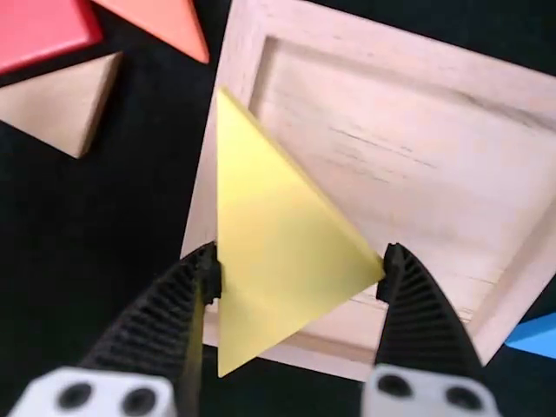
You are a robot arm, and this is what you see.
distance between the yellow triangle at (279, 252) and the wooden tray at (416, 148) ... 0.053 meters
the wooden tray at (416, 148) distance to camera ... 0.121 meters
the yellow triangle at (279, 252) camera depth ... 0.113 meters
estimated 3D distance, point (107, 173) to point (326, 215) ... 0.073 meters
